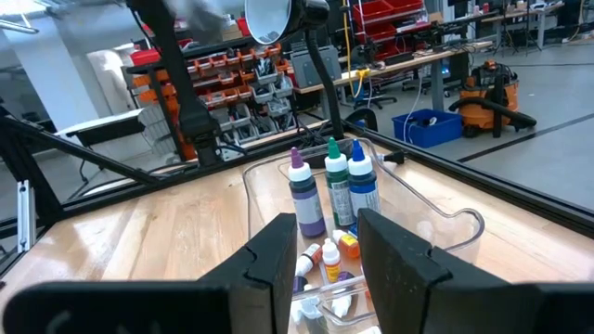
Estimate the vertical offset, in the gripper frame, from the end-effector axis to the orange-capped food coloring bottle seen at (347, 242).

14.4 cm down

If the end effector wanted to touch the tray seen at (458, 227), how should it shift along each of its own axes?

17.3 cm to the right, 12.9 cm down, 20.2 cm forward

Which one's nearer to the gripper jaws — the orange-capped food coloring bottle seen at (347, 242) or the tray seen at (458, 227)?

the orange-capped food coloring bottle

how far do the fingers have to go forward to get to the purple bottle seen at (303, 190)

23.4 cm

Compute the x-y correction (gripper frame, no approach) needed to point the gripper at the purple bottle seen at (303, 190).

0.4 cm to the left, 9.7 cm down

